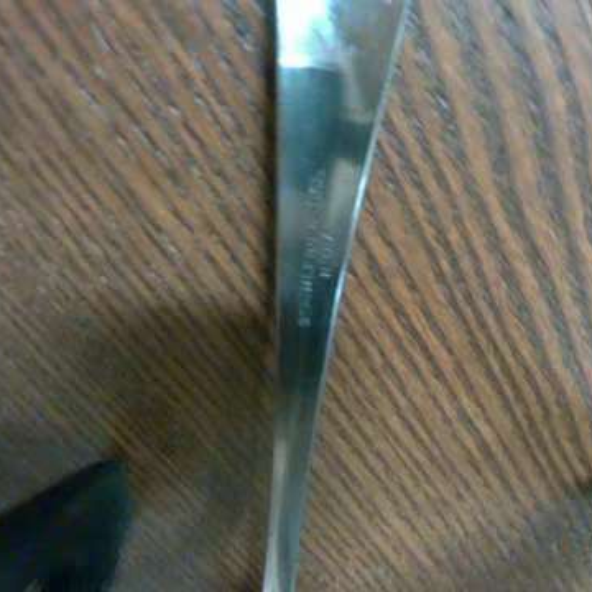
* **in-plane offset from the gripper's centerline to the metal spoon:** Left by 0.4 centimetres and up by 7.3 centimetres
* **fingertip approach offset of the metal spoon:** 0.8 centimetres
